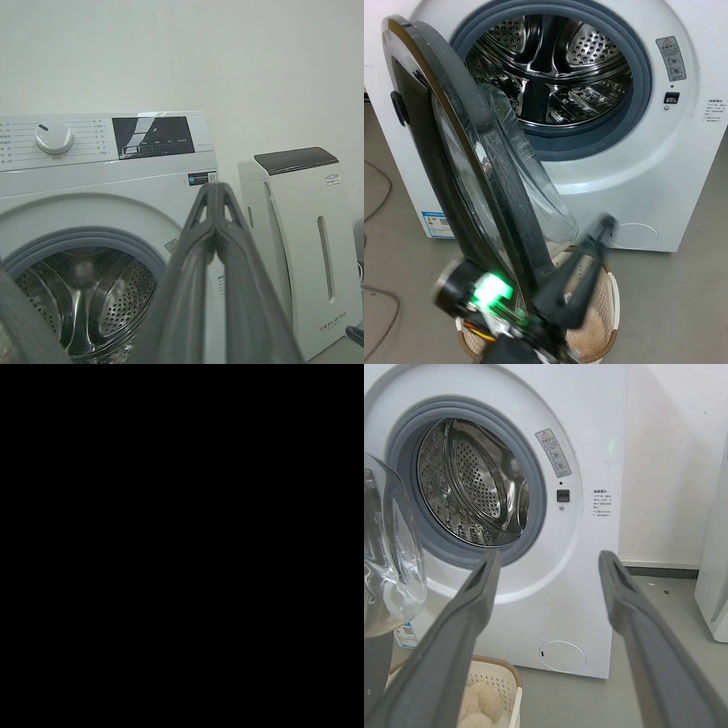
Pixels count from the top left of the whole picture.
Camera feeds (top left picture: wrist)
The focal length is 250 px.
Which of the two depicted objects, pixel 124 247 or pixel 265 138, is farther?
pixel 265 138

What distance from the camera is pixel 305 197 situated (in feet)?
2.66

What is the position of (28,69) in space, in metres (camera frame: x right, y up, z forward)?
(-0.505, 0.374, 0.866)

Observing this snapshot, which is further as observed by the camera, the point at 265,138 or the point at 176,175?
the point at 265,138

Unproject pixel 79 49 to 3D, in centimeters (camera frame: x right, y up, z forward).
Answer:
(-36.1, 46.8, 90.7)

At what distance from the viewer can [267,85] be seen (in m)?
1.12

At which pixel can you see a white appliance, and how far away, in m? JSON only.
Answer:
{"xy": [302, 243], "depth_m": 0.794}

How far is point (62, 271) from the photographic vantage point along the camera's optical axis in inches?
30.97

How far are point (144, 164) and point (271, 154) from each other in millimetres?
553

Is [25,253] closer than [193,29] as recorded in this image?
Yes

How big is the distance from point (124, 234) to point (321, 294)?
0.75m

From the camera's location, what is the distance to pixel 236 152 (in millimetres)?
1072

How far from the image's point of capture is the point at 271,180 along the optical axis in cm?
78.1

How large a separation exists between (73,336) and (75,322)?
0.04 meters

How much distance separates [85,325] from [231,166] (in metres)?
0.76

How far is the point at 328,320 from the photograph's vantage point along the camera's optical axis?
2.745 ft

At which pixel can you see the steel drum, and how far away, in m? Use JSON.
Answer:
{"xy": [91, 303], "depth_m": 0.806}

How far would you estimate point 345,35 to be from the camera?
1272 mm

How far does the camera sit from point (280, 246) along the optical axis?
0.81 m

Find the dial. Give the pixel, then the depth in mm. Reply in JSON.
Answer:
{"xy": [54, 137], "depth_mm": 442}
